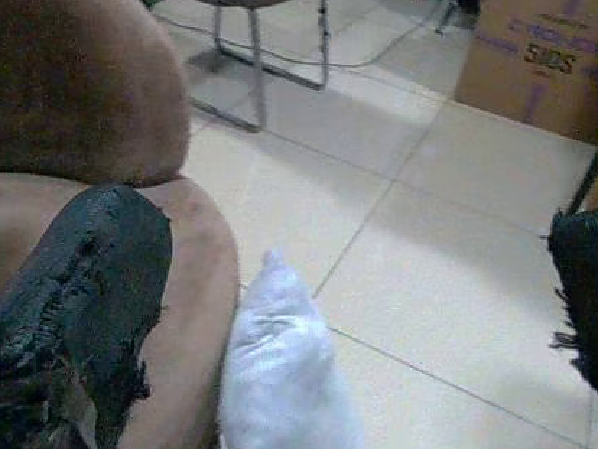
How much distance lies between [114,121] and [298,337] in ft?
1.228

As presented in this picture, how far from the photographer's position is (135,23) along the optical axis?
30.47 inches

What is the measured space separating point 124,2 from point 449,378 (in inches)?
33.30

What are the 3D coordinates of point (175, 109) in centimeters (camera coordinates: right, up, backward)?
(-17.3, 16.1, -81.8)

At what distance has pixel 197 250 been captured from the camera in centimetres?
77.1

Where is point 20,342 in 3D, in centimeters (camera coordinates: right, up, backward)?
(-2.9, -1.2, -6.4)

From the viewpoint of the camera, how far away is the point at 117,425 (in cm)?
8.0

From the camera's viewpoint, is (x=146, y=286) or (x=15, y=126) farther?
(x=15, y=126)

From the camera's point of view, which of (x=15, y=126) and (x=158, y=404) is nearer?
(x=158, y=404)

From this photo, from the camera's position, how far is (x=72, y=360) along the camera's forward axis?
6.7cm

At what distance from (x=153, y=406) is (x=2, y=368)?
586 mm

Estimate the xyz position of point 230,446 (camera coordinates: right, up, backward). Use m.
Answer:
(-0.071, -0.230, -0.640)

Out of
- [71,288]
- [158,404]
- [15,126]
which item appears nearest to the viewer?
[71,288]

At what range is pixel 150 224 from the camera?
0.313 ft

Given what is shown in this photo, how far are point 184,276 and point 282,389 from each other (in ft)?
0.593

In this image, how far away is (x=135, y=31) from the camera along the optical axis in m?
0.770

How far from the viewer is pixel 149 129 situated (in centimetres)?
80.4

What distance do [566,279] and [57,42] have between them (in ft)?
2.568

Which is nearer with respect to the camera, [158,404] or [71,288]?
[71,288]

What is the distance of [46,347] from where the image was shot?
0.065 metres

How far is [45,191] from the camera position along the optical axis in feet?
2.725

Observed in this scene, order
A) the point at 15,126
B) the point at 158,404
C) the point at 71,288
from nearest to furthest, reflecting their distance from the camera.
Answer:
the point at 71,288
the point at 158,404
the point at 15,126

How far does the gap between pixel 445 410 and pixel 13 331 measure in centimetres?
108.2
